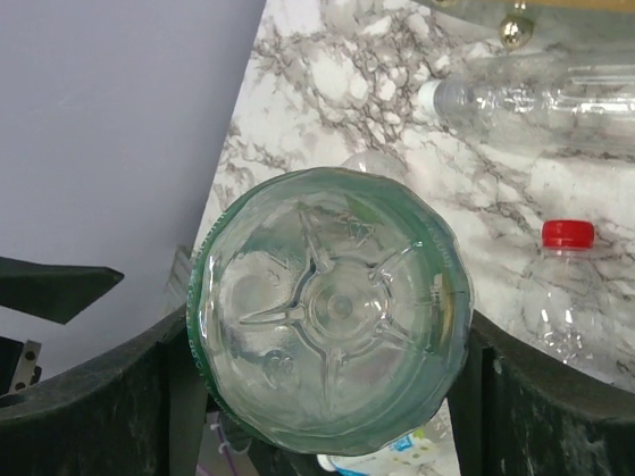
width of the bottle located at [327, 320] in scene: 61 mm
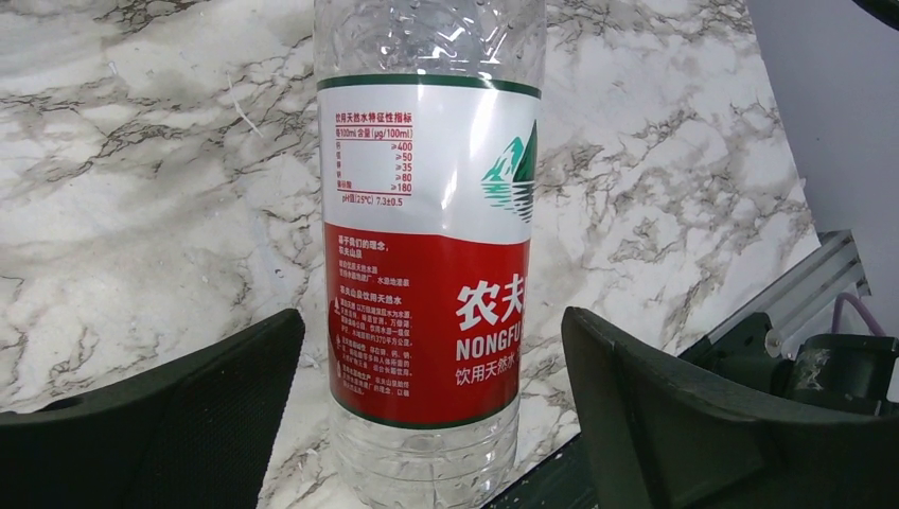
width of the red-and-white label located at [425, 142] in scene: 57 mm
